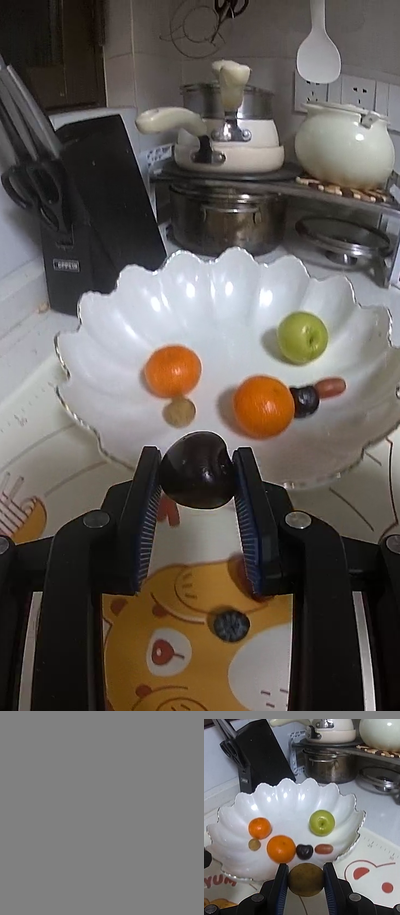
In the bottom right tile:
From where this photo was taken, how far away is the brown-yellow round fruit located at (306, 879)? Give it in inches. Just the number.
4.1
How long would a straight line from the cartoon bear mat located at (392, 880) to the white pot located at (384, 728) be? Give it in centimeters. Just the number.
36.9
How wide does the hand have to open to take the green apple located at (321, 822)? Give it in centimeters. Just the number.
4.9
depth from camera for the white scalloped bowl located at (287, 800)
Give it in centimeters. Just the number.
38.0
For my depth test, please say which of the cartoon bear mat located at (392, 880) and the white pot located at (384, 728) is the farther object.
white pot
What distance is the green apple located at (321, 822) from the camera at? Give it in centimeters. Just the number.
28.6
